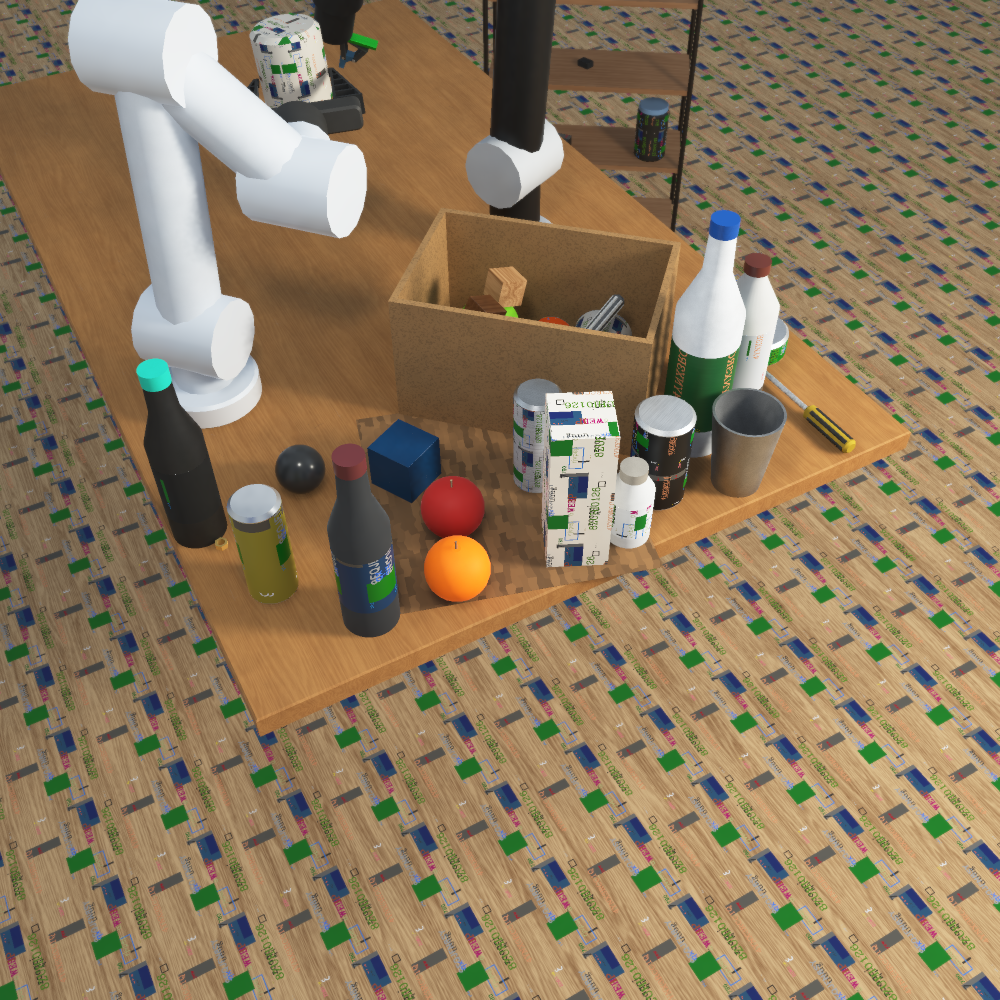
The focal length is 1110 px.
Operator: Is the bottle located at (632, 504) nearer than 220cm to the camera or not?
Robot: Yep
Operator: Where along the depth axis is the screwdriver located at (819, 420), counting from the camera in centimetres?
Robot: 133
Operator: Along the viewing direction, how far away is pixel (121, 152) in centimetres?
Robot: 181
Operator: If I'm looking through this camera, how far away is the cube located at (505, 286) in centimetres?
Robot: 132
